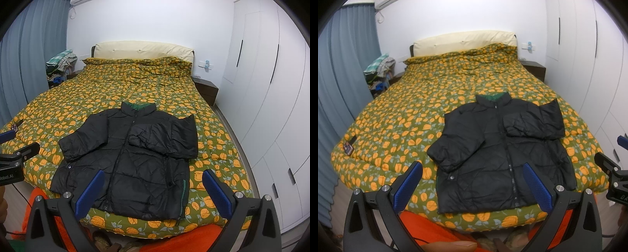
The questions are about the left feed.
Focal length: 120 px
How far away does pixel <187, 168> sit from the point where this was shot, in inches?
Looks like 15.7 inches.

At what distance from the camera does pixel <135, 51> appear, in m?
1.447 metres.

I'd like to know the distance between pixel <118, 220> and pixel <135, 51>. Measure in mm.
1879 millimetres

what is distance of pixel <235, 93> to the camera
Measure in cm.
About 133.1 centimetres from the camera.

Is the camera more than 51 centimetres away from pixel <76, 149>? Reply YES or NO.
NO

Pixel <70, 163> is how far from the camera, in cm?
Somewhere near 37.6 centimetres.

